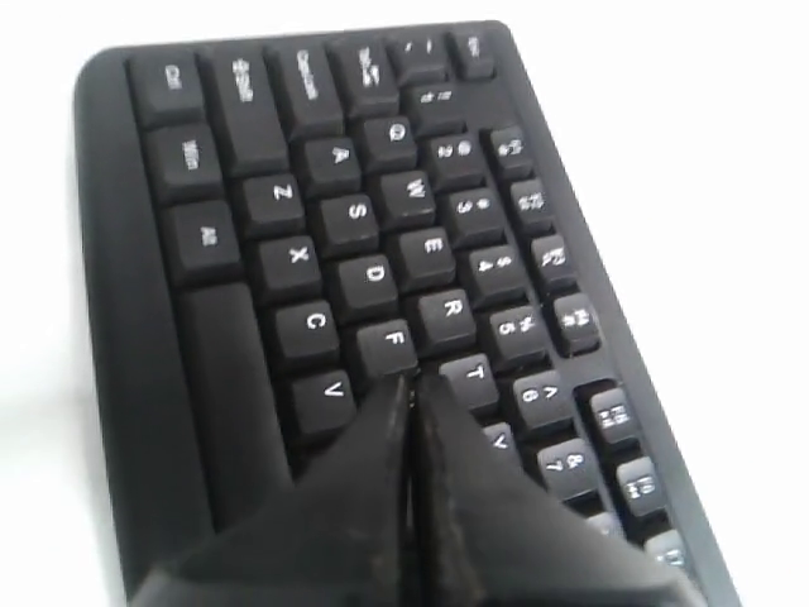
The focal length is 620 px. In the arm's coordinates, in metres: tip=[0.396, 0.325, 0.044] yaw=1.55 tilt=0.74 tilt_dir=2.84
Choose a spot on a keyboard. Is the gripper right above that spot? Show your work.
Keyboard: pixel (324, 214)
Where the gripper would land: (353, 467)
Error right in the picture ≈ -0.014 m
Error up in the picture ≈ 0.066 m
Picture right, in the arm's axes = (cos(yaw), sin(yaw)) = (cos(1.55), sin(1.55)) = (0.021, 1.000)
Picture up, in the arm's axes = (-sin(yaw), cos(yaw)) = (-1.000, 0.021)
Move = error right × picture right + error up × picture up = -0.014 × (0.021, 1.000) + 0.066 × (-1.000, 0.021) = (-0.066, -0.013) m
New position = tip + move = (0.396, 0.325) + (-0.066, -0.013) = (0.330, 0.312) m
Length of the move = √((-0.066)² + (-0.013)²) = 0.067 m
Lined up (within 0.02 m)? 0.067 ≥ 0.02, so no
